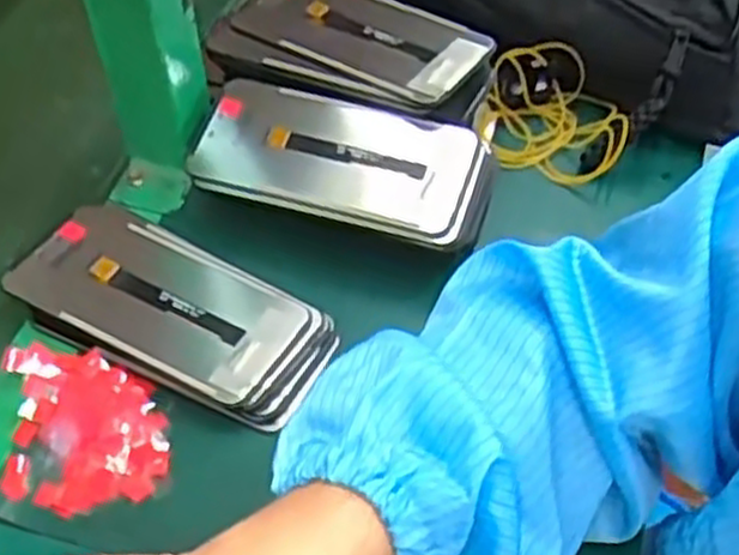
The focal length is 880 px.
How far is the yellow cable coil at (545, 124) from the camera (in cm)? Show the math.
Edge pixels: (477, 120), (630, 120)
Actual span ≈ 9.9 cm
Span in the image = 630 - 477 = 153 px
Distance = focal length * actual span / span in the image = 880 * 9.9 / 153 = 56.9 cm
